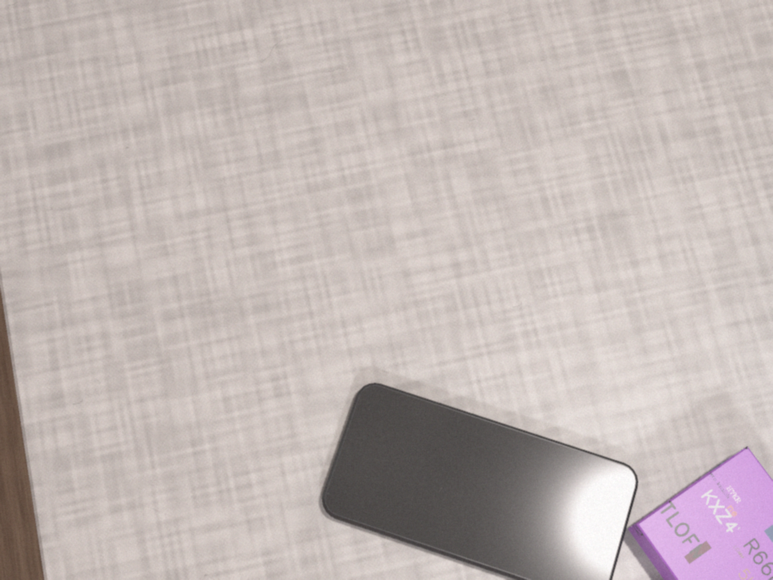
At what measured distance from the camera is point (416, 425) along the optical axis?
0.653 metres

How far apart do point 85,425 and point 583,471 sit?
255 mm

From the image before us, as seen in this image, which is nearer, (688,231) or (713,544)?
(713,544)

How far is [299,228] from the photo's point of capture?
69.0cm

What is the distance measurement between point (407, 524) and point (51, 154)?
0.279 m

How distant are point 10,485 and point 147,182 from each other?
0.937 metres

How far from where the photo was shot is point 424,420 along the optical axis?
0.653 m

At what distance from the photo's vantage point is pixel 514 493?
0.643 m

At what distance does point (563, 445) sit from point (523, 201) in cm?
13.4

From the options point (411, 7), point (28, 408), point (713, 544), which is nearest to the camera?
point (713, 544)

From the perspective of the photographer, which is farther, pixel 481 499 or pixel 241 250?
pixel 241 250

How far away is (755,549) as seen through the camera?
618 millimetres

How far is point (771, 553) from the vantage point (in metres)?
0.617

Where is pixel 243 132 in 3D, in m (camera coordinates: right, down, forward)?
(-0.079, -0.087, 0.706)

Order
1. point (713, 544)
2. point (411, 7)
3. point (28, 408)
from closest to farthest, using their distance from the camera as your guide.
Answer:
point (713, 544), point (28, 408), point (411, 7)

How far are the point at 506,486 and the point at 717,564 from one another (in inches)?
4.24

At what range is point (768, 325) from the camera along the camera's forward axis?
675 millimetres

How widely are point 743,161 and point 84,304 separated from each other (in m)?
0.363

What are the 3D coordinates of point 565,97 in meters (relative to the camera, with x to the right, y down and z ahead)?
(0.099, -0.106, 0.710)

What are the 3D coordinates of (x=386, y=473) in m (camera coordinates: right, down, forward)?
(0.000, 0.092, 0.646)

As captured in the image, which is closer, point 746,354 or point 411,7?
point 746,354

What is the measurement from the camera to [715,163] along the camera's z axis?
0.700 metres

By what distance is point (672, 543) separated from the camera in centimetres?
61.9
